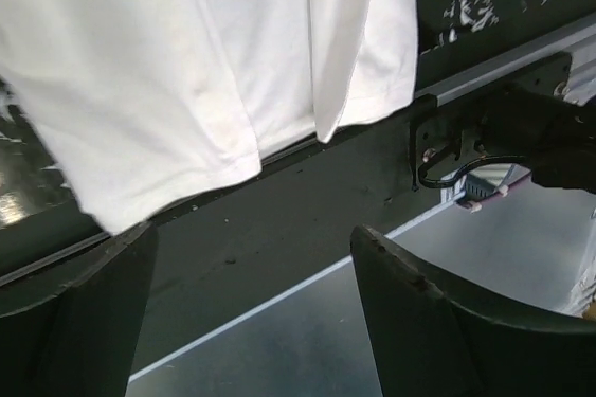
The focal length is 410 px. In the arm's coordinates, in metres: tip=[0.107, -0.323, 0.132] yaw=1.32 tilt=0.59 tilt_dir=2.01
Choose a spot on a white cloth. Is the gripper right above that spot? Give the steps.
White cloth: at (168, 55)
Going straight down, the gripper lands at: (158, 123)
Error right in the picture ≈ 0.010 m
Error up in the picture ≈ 0.039 m
Picture right, in the arm's axes = (cos(yaw), sin(yaw)) = (cos(1.32), sin(1.32)) = (0.248, 0.969)
Picture up, in the arm's axes = (-sin(yaw), cos(yaw)) = (-0.969, 0.248)
Move = error right × picture right + error up × picture up = 0.010 × (0.248, 0.969) + 0.039 × (-0.969, 0.248) = (-0.035, 0.019) m
Goal = tip + move = (0.107, -0.323) + (-0.035, 0.019) = (0.072, -0.304) m
Distance to move = √((-0.035)² + 0.019²) = 0.040 m
Lined up (within 0.02 m)? 0.040 ≥ 0.02, so no
